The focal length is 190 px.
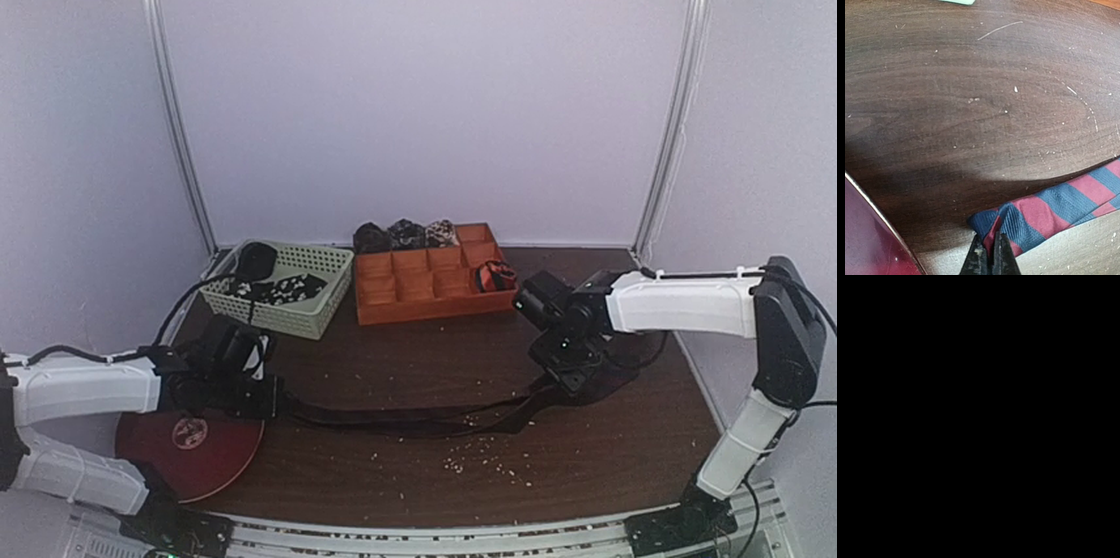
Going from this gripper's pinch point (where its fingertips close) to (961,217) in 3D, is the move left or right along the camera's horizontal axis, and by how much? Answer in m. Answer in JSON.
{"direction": "left", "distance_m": 0.019}

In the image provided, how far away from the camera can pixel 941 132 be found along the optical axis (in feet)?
0.440

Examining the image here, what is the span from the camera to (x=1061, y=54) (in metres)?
0.171

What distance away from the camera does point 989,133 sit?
142mm

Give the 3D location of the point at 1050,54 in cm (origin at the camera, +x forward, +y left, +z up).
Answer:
(16.7, -6.5, 8.1)

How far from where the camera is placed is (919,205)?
12.4 cm

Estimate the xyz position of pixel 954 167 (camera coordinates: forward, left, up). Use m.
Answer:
(0.133, 0.020, -0.021)

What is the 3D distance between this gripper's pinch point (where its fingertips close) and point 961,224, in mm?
42

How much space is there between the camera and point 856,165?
0.116m

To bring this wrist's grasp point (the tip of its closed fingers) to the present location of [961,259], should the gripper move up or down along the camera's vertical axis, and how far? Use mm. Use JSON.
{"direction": "down", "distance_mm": 36}

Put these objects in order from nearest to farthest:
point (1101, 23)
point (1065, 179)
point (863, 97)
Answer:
point (863, 97), point (1065, 179), point (1101, 23)

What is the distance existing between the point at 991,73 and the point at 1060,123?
7.3 cm

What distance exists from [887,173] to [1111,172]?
20.6 cm

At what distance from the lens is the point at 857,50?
12.5 centimetres

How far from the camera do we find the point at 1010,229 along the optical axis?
0.124 meters

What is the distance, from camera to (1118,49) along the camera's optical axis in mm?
203

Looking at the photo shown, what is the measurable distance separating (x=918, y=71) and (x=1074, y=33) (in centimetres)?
17.5

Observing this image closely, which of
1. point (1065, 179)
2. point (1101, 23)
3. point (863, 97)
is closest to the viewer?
point (863, 97)

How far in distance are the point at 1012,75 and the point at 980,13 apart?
7.0 centimetres

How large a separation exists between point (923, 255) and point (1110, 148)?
20.1 cm

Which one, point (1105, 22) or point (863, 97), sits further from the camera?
point (1105, 22)

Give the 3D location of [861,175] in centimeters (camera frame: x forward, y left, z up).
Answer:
(11.6, 8.5, -2.6)

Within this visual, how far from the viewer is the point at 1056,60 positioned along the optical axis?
16.8cm

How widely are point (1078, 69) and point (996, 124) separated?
11.2 centimetres

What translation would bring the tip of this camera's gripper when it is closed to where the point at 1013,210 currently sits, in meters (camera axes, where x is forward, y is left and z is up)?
(0.039, -0.018, 0.002)

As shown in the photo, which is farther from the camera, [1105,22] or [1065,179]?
[1105,22]

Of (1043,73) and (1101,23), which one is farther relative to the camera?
(1101,23)
